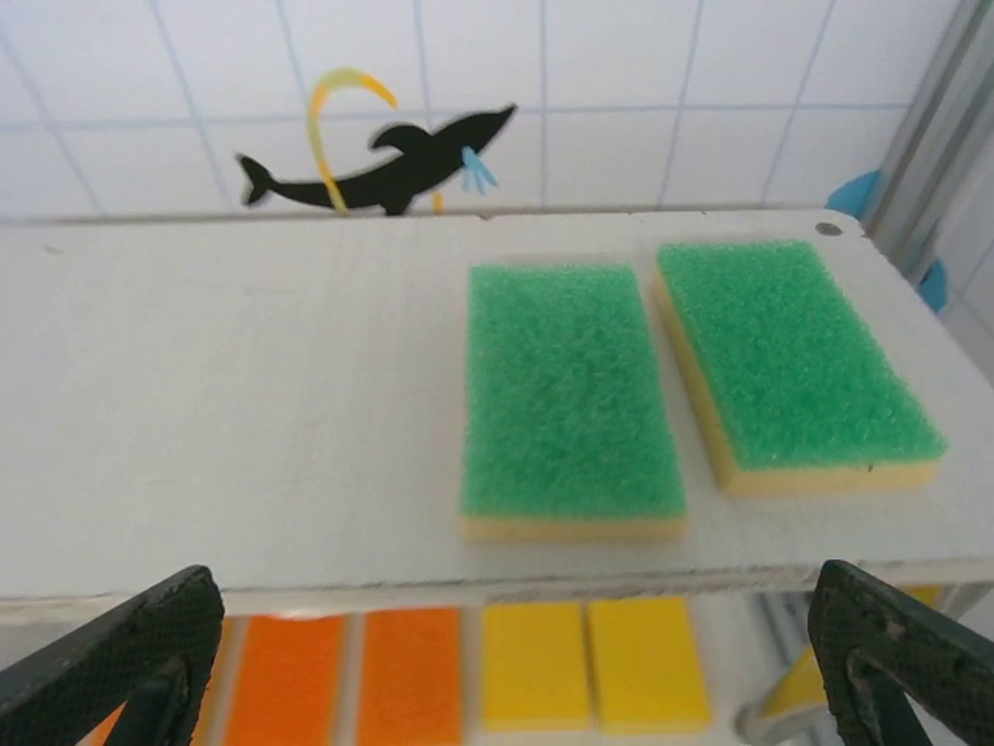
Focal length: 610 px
<question>With col = 1 - int(2 * x / width), which index would the green scouring sponge @ <805, 411> get, column 0 or column 1?</question>
<answer>Column 0</answer>
<question>With equal real widths, which would appear wider in the image: the orange sponge @ <409, 700> or the green scouring sponge @ <805, 411>?</question>
<answer>The green scouring sponge</answer>
<question>Tap the green scouring sponge @ <805, 411> on its side farthest from the orange sponge @ <409, 700>. Does it scoot right or left as the camera sees it?</question>
<answer>Left</answer>
<question>Is the x-value of the yellow sponge @ <646, 664> larger than that of the orange sponge @ <409, 700> in the image?</question>
<answer>Yes</answer>
